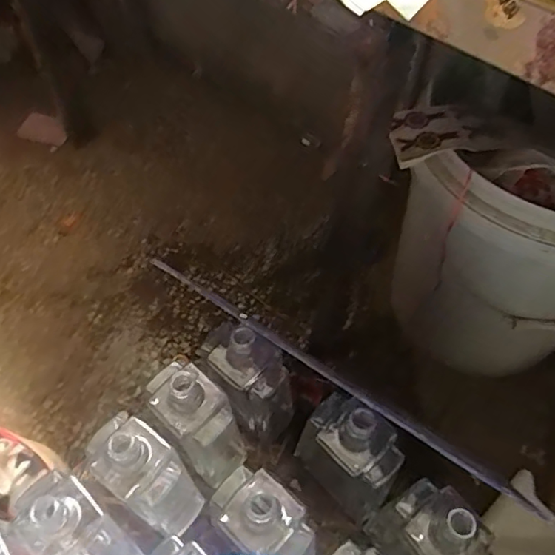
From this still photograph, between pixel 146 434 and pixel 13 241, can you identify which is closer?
pixel 146 434

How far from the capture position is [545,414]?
0.766 metres

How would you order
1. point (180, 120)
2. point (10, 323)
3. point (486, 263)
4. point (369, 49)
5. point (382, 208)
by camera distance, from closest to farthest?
1. point (369, 49)
2. point (486, 263)
3. point (10, 323)
4. point (382, 208)
5. point (180, 120)

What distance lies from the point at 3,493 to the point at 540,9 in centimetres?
71.6

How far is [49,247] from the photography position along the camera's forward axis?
957 mm

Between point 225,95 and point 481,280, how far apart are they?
739 millimetres

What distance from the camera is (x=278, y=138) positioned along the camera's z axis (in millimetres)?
1115

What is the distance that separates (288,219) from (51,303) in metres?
0.531

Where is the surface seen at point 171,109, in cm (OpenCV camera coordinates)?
(-24.2, -38.4, 120.1)

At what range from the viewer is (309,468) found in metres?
0.606

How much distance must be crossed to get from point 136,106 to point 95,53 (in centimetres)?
14.2

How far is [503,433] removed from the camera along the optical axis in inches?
30.44

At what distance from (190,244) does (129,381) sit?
0.278 metres

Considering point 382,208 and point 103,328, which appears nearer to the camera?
point 103,328

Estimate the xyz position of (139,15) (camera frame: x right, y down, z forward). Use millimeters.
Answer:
(-287, -543, 1095)

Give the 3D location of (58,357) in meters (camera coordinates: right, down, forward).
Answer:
(-0.347, 0.126, 0.835)

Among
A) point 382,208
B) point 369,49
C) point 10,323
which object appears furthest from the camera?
point 382,208

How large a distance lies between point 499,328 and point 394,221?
42.6 centimetres

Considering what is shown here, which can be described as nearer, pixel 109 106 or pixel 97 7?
pixel 97 7

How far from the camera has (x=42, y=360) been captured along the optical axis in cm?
83.3

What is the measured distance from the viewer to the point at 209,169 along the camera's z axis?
3.973 ft

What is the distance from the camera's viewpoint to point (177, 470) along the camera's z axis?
493 millimetres

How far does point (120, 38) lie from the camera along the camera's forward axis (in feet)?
3.762
